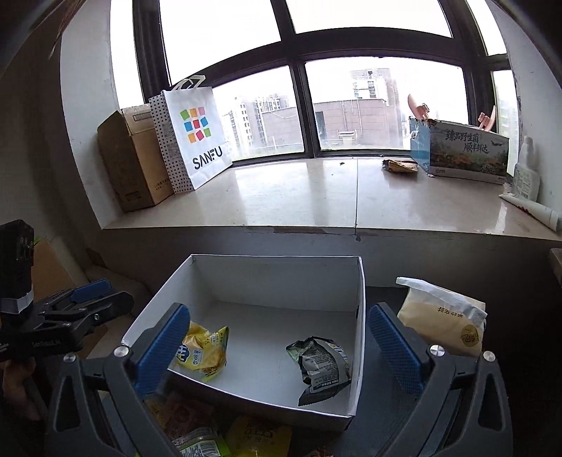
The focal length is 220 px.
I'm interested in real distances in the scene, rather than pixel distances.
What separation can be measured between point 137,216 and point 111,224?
0.577 feet

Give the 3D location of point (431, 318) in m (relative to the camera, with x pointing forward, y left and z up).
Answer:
(0.206, -0.192, -0.093)

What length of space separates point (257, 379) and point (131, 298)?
8.47 inches

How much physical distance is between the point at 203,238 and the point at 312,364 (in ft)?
1.153

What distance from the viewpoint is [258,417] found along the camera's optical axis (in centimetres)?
20.6

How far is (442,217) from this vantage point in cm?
29.9

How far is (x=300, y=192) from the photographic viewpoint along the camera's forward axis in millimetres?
498

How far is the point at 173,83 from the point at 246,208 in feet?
3.170

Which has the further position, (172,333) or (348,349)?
(348,349)

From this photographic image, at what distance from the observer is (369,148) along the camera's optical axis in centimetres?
74.7

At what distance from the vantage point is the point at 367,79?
1.917 feet

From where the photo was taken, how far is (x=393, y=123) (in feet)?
2.137

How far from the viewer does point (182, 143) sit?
660 millimetres

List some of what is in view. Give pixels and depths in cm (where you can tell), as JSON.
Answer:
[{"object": "white open box", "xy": [360, 316]}, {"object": "yellow snack bag", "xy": [204, 352], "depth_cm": 27.4}, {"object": "cardboard box", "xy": [130, 165], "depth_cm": 61.3}, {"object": "printed carton", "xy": [464, 151]}, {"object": "bottle", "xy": [525, 176]}, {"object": "tube", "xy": [530, 207]}]

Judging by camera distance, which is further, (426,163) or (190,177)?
(190,177)

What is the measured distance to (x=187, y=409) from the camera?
224 mm

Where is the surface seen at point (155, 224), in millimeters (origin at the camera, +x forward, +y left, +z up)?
(525, 331, 51)

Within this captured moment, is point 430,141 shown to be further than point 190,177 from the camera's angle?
No
